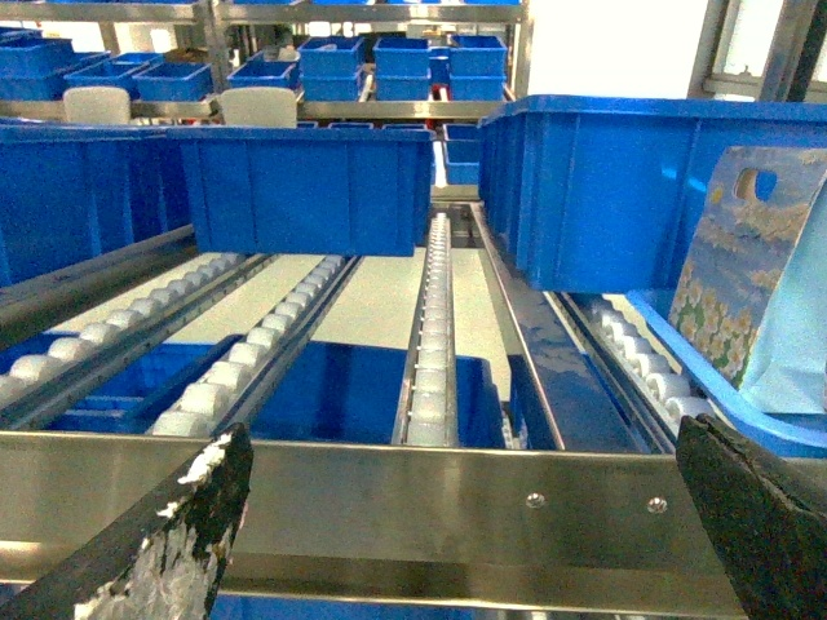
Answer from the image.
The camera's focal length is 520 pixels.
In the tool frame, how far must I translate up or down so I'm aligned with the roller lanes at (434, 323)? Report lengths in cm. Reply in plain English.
For the arm to point straight at the roller lanes at (434, 323), its up/down shift in the gripper's frame is 18.1 centimetres down.
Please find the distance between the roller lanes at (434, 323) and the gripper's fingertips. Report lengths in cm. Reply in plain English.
The straight-line distance between the gripper tips and the roller lanes at (434, 323) is 38.6 centimetres.
